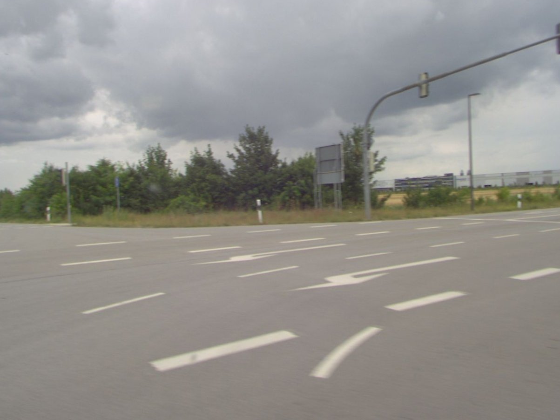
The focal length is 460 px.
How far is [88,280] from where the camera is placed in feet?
25.1

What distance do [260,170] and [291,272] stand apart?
1029 inches

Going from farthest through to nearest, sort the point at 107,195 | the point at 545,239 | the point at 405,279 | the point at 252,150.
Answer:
the point at 252,150, the point at 107,195, the point at 545,239, the point at 405,279

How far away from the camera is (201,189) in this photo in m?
34.5

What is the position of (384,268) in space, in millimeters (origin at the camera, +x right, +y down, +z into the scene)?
(1906, 1034, 8513)

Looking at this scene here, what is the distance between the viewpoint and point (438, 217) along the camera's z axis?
23749 millimetres

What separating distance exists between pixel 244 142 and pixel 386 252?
25839 millimetres

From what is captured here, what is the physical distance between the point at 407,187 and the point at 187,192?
16387 millimetres

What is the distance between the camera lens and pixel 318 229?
17.6 metres

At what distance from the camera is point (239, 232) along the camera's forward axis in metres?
16.5

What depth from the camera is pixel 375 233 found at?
15.3 meters

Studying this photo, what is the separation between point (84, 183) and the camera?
107 ft

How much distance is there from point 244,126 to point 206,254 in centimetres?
2566

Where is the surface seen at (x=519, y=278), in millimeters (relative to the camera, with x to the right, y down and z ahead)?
(3854, 1059, 7570)

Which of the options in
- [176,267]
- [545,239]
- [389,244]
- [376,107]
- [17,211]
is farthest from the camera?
[17,211]

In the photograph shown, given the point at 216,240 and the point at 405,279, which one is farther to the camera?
the point at 216,240

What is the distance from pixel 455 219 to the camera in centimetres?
2229

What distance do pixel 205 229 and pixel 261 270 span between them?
1018cm

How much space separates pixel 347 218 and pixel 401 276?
14.2 meters

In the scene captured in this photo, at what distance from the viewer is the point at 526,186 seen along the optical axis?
44042mm

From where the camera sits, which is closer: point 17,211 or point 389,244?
point 389,244

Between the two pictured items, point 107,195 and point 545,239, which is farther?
point 107,195

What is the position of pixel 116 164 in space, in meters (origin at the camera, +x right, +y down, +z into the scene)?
(-12.36, -3.29, 33.96)
